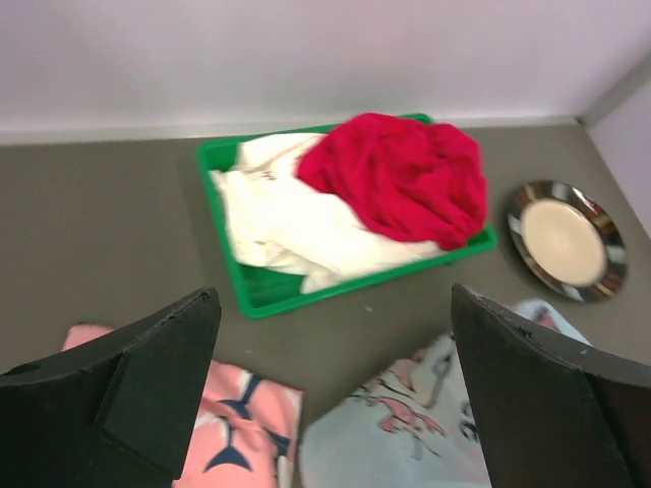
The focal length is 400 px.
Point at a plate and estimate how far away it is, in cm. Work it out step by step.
Pixel: (568, 241)
Edges: (520, 188), (614, 293)
Apparent size = √((614 - 520)² + (293 - 188)²) = 141 px
Real size ≈ 22.2 cm
Distance from the camera = focal length × real size / apparent size = 400 × 22.2 / 141 = 63.0 cm
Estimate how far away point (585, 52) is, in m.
0.672
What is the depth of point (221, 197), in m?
0.499
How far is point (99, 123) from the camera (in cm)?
56.0
